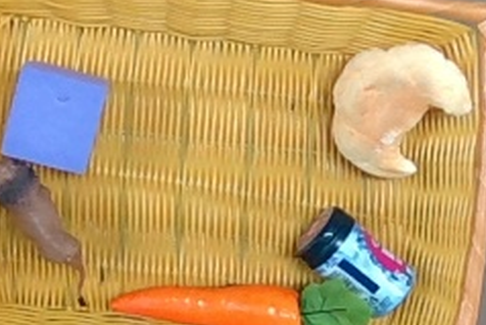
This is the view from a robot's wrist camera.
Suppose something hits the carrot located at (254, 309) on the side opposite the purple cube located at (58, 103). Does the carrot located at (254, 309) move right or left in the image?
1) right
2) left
2
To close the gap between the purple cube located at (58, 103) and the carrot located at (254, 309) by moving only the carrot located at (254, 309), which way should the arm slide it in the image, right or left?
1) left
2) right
1
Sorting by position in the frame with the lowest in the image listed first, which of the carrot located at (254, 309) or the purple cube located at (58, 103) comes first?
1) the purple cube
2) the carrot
2
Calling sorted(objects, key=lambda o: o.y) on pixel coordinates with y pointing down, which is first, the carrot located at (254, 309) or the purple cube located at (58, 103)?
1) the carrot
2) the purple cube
2
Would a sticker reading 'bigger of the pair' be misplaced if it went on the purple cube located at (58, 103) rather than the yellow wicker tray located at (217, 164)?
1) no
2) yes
2
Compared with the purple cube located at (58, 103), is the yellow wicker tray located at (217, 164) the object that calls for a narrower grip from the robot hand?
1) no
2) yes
1
